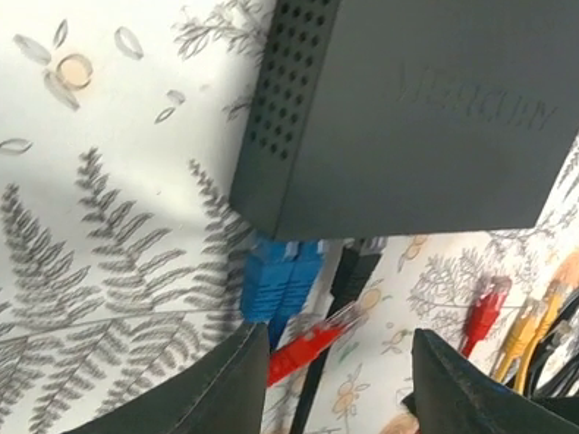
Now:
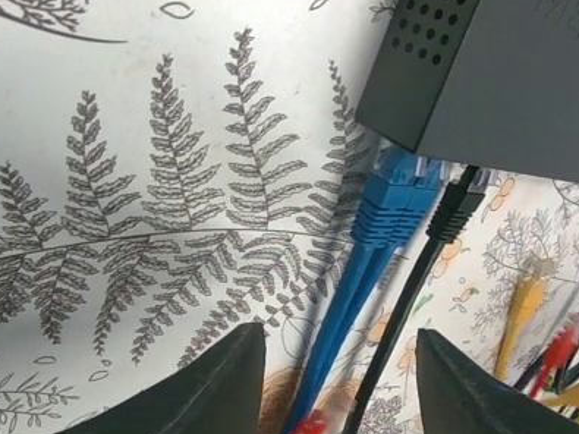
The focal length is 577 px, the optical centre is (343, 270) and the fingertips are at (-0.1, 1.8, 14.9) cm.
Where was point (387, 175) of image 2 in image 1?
[263, 255]
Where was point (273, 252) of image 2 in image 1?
[166, 331]
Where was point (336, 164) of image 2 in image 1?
[218, 246]
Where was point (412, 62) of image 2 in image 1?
[267, 155]
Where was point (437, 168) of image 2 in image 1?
[315, 243]
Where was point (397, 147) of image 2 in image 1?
[263, 233]
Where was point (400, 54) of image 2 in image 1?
[258, 148]
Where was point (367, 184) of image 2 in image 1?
[247, 262]
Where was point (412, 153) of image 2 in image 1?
[273, 240]
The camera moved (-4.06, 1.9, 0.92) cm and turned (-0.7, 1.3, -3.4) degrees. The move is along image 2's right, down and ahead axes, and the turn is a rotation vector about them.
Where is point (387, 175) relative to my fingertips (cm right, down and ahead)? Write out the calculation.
Same point in image 1: (263, 255)
Lens distortion: small
Without the rotation = (263, 255) rotated by (0.7, -1.3, 3.4) degrees = (251, 243)
Shift in x = 251 − 387 = -136 px
Pixels from centre = 251 − 343 = -92 px
Depth = (focal length × move right − pixels from centre × move ahead) ÷ shift = (577 × (-4.06) − (-92) × 0.92) ÷ (-136) = (-2342.62 − (-84.64)) ÷ (-136) = -2257.98 ÷ (-136) = 16.6 cm
Right of the camera = (x − centre x) × depth ÷ focal length = (387 − 343) × 16.6 ÷ 577 = 1.3 cm
Down from the camera = (y − centre y) × depth ÷ focal length = (175 − 270) × 16.6 ÷ 577 = -2.7 cm
From the fingertips = (right, down, depth) − fingertips = (1.3, -2.7, 16.6) − (-0.1, 1.8, 14.9) = (1.4, -4.5, 1.7) cm
Between the fingers? no
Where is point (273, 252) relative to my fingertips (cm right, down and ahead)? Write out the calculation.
Same point in image 1: (166, 331)
Lens distortion: small
Without the rotation = (166, 331) rotated by (0.7, -1.3, 3.4) degrees = (149, 313)
Shift in x = 149 − 273 = -124 px
Pixels from centre = 149 − 343 = -194 px
Depth = (focal length × move right − pixels from centre × move ahead) ÷ shift = (577 × (-4.06) − (-194) × 0.92) ÷ (-124) = (-2342.62 − (-178.48)) ÷ (-124) = -2164.14 ÷ (-124) = 17.5 cm
Right of the camera = (x − centre x) × depth ÷ focal length = (273 − 343) × 17.5 ÷ 577 = -2.1 cm
Down from the camera = (y − centre y) × depth ÷ focal length = (252 − 270) × 17.5 ÷ 577 = -0.5 cm
From the fingertips = (right, down, depth) − fingertips = (-2.1, -0.5, 17.5) − (-0.1, 1.8, 14.9) = (-2.0, -2.3, 2.6) cm
Between the fingers? no
